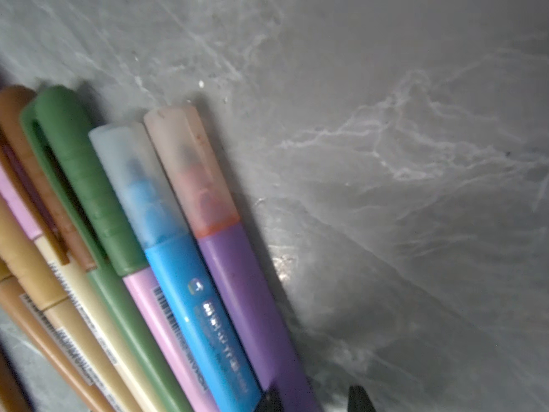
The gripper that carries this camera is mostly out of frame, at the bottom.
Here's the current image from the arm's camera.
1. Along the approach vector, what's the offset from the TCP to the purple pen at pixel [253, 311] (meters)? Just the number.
0.012
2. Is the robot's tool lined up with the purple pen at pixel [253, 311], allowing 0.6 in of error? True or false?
False
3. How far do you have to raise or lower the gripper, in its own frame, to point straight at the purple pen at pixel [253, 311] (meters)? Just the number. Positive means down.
-0.026
